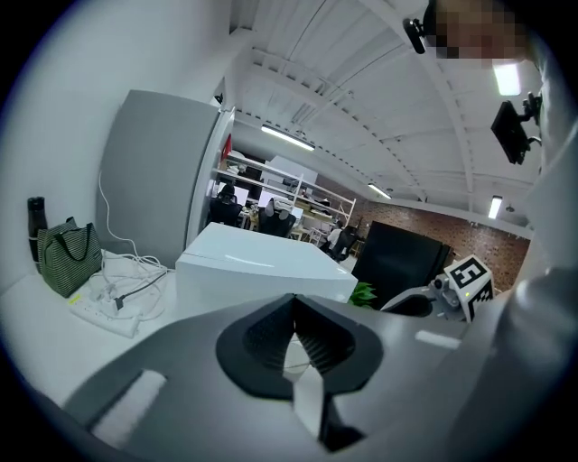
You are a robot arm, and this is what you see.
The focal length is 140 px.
Operator: Compute the norm of the vector from the spot at (206,246) to the spot at (304,238). (in m)
Robot: 3.5 m
Operator: Compute the norm of the vector from the spot at (237,133) to the spot at (342,135). (in m)
Robot: 2.5 m
Operator: Compute the norm of the vector from the spot at (368,248) to the spot at (358,192). (in m)
Robot: 4.6 m
Operator: Which is closer: the spot at (368,248), the spot at (237,133)?
Robot: the spot at (368,248)
